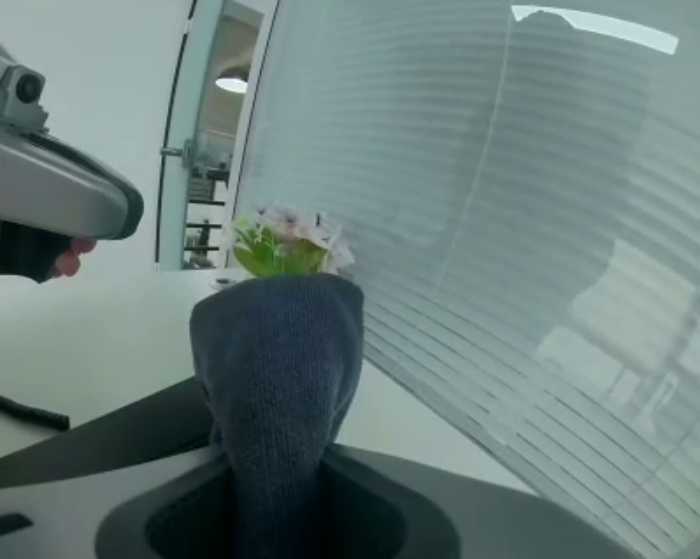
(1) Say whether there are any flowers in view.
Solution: Yes, there are flowers in view.
(2) Would you say the point @ [95, 452] or pixel [335, 135] is farther from the camera?
Solution: pixel [335, 135]
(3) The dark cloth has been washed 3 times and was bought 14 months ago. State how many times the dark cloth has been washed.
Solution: The dark cloth has been washed 3 times.
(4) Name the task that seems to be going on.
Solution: Handling a dark cloth
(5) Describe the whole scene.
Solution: A dark blue-grey cloth is bunched up at the gripper in the foreground, above a white table. Pink and white flowers with green leaves stand behind it, beside a glass wall with horizontal stripes. On the left, a hand is partly visible under a grey device with a small camera on top, and a doorway opens onto another room.
